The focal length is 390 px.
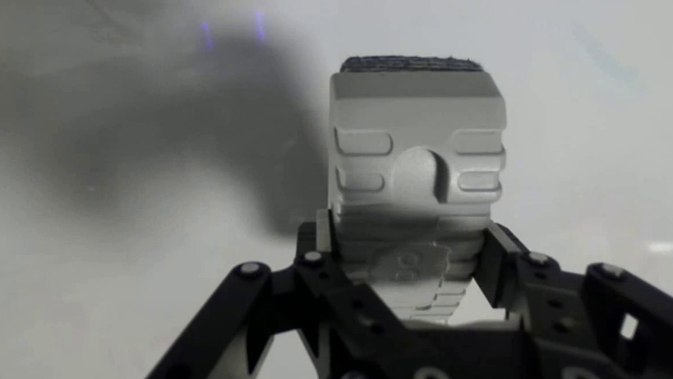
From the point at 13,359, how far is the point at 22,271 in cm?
6.7

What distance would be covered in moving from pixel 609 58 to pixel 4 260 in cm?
47.0

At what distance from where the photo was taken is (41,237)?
0.936 ft

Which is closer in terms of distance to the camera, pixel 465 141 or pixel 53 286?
pixel 465 141

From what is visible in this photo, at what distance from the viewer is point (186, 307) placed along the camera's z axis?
303 millimetres

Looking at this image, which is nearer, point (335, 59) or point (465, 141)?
point (465, 141)

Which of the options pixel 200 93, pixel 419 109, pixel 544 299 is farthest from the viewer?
pixel 200 93

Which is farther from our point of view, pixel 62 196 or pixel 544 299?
pixel 62 196

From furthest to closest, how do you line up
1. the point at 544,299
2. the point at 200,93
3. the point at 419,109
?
the point at 200,93, the point at 419,109, the point at 544,299

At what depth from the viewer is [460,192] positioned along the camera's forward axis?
0.14 m

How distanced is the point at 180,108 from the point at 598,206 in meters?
0.32

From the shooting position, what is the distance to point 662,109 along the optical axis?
297 millimetres

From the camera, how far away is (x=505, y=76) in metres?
0.30

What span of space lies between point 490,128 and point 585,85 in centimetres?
22.4

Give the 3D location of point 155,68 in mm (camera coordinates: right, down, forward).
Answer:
(-127, -85, 273)

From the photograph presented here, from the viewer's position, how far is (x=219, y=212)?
299 millimetres

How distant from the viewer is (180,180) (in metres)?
0.29

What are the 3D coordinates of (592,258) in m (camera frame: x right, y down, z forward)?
(0.188, 0.051, 0.297)

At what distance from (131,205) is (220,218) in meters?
0.07

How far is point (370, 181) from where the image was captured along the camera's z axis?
0.13 m

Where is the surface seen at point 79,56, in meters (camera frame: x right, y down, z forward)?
(-0.177, -0.092, 0.265)

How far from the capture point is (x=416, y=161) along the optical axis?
0.433ft

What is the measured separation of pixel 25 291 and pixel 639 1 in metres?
0.51
